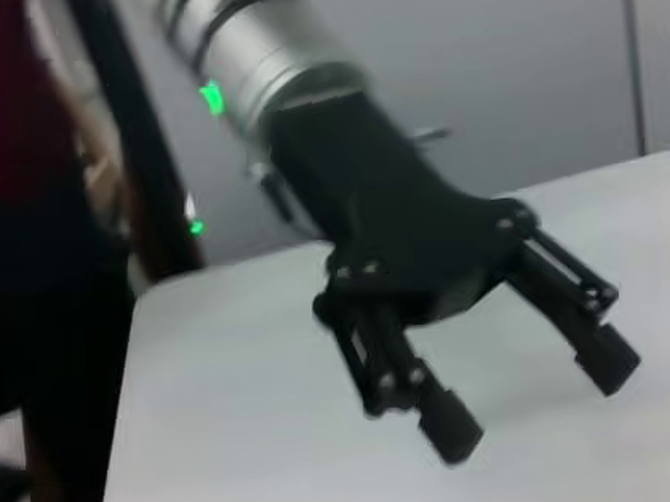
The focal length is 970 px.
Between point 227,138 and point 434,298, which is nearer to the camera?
point 434,298

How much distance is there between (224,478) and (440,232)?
8.62 inches

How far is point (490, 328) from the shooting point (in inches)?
22.63

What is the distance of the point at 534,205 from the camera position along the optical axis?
27.01 inches

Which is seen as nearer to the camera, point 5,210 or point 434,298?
point 434,298

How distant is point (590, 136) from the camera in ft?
2.62

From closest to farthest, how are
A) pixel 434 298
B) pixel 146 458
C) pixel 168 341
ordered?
pixel 434 298, pixel 146 458, pixel 168 341

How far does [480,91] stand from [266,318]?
27.0 cm

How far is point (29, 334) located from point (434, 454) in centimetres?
52.1

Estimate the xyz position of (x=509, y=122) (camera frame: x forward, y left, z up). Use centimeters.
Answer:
(79.0, -14.1, 10.4)

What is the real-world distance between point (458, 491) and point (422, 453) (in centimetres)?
3.5

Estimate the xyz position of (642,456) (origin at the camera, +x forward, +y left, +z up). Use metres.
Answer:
(0.460, -0.145, -0.097)

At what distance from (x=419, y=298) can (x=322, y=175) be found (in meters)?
0.07

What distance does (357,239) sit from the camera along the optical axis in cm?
36.4

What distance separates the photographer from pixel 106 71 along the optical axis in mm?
1044

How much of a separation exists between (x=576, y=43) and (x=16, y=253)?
0.51m

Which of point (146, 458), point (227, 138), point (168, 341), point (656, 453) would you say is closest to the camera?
point (656, 453)

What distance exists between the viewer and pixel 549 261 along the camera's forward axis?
378 mm

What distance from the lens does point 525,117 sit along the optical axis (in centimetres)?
78.7

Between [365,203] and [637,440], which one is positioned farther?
[637,440]

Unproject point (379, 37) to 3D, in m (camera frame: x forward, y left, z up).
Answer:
(0.750, -0.034, 0.164)

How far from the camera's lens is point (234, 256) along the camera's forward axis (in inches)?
32.67

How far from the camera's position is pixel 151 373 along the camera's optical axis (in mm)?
619
